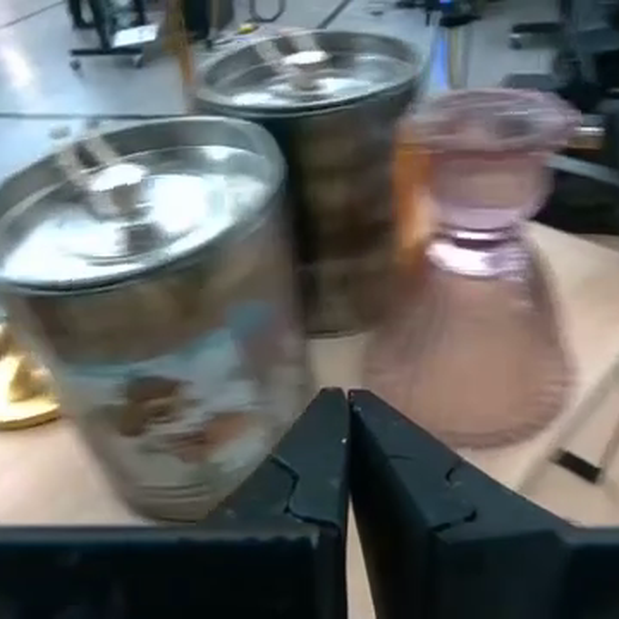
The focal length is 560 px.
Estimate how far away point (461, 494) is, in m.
0.064
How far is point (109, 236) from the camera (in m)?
0.125
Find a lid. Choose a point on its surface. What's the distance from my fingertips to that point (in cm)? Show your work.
Where the fingertips would meet: pixel (348, 412), depth ≈ 11.0 cm
Lid: pixel (313, 69), depth ≈ 18.4 cm
Ahead = object depth - fingertip depth = 18.4 - 11.0 = 7.4 cm
Right of the fingertips ≈ -0.5 cm
Down from the fingertips ≈ -10.0 cm
Straight-line distance = √(ahead² + right² + down²) = √(7.4² + (-0.5)² + (-10.0)²) = 12.5 cm
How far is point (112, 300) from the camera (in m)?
0.114
